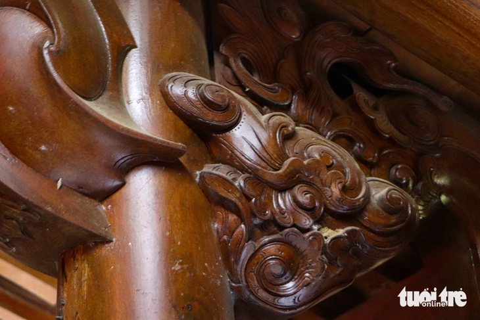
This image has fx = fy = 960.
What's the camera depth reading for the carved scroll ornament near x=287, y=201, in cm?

146 cm.

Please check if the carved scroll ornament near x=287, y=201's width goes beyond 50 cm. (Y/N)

N.

